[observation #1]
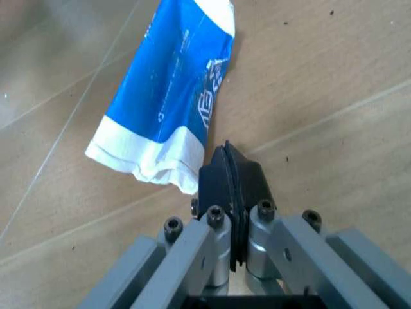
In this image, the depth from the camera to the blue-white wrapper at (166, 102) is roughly 15.2cm.
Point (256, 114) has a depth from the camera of 15.7cm.
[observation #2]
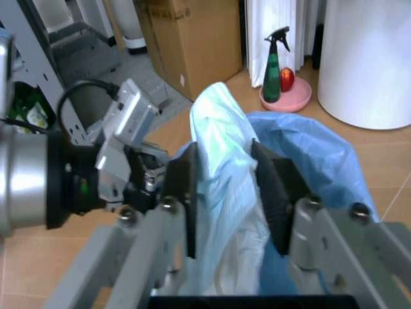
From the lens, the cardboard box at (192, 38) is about 90.1cm away.
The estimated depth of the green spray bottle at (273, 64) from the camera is 82.5cm.
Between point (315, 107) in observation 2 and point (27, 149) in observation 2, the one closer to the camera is point (27, 149) in observation 2.
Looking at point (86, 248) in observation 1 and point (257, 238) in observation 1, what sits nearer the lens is point (257, 238) in observation 1.
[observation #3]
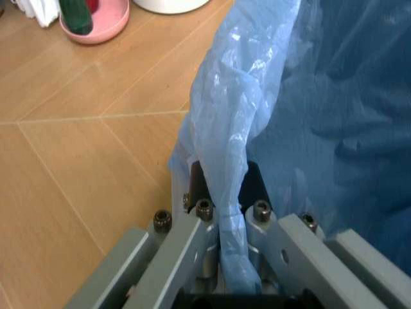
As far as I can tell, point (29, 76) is 55.8cm from the camera.
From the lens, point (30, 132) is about 48.3cm away.
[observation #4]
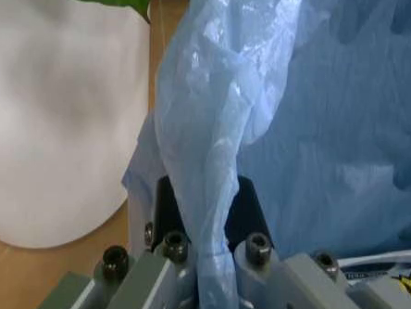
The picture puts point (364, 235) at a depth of 22.8cm.
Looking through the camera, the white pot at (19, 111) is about 26.9cm away.
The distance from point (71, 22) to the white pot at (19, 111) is 8.6cm.
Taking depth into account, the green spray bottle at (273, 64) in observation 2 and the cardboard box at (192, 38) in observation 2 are 35.5cm apart.
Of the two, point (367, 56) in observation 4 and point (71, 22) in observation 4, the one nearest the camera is point (367, 56) in observation 4.
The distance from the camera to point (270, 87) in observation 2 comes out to 86.1cm.
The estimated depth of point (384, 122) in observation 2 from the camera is 66.5cm.
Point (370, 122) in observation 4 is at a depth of 21.3cm.
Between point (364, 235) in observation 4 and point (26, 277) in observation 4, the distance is 44.0cm.
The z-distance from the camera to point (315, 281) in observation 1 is 6.1cm.
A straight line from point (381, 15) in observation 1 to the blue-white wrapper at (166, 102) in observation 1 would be 16.1cm long.
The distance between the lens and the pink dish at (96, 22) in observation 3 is 63.9cm.
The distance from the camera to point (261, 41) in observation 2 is 89.2cm.
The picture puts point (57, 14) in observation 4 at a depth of 23.6cm.
